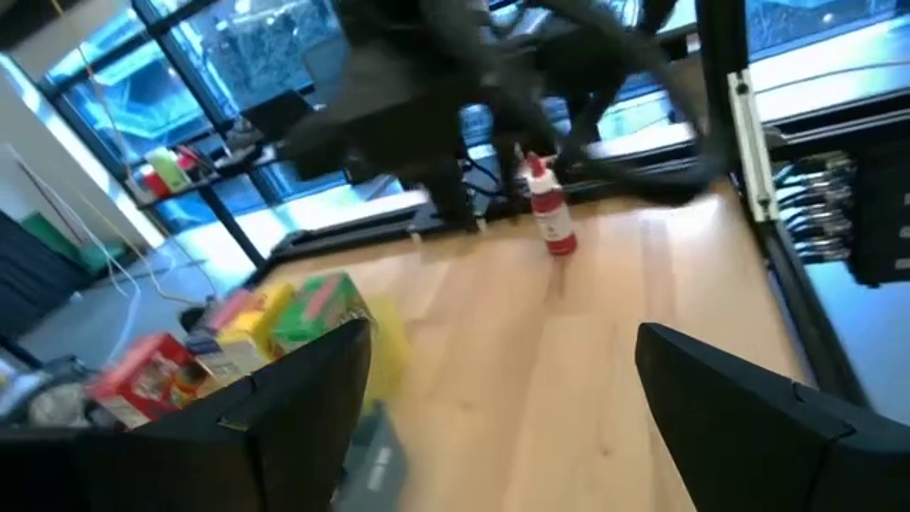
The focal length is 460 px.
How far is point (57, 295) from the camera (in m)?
4.016
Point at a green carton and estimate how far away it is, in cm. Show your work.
Position in the image: (327, 305)
Opposite edges: (278, 323), (359, 292)
Size in pixels = √((359 - 278)² + (323 - 292)²) = 87 px
Actual size ≈ 7.6 cm
Distance from the camera = focal length · actual size / size in pixels = 460 · 7.6 / 87 = 40.2 cm
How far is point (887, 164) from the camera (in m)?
0.463
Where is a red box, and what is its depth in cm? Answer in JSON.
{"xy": [152, 383], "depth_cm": 44.2}
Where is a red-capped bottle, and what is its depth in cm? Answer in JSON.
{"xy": [548, 198], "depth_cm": 48.6}
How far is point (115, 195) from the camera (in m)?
4.082
